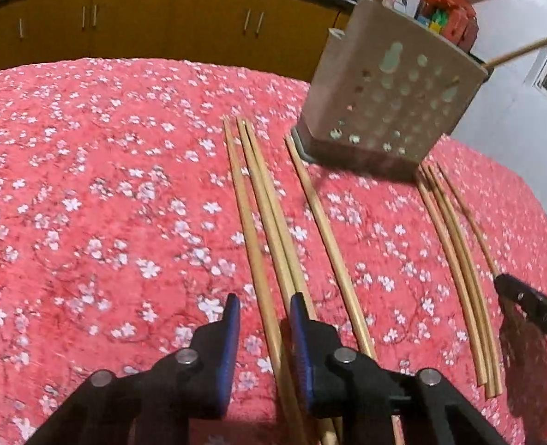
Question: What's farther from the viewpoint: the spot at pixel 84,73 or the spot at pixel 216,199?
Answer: The spot at pixel 84,73.

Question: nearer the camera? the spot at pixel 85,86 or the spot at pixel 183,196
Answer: The spot at pixel 183,196.

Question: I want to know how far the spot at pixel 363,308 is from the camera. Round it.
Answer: 0.16 m.

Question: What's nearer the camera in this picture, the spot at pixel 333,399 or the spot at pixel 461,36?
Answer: The spot at pixel 333,399.

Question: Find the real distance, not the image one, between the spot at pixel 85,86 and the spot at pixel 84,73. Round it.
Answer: 0.04 m.

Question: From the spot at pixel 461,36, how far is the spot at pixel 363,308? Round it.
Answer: 2.08 m.

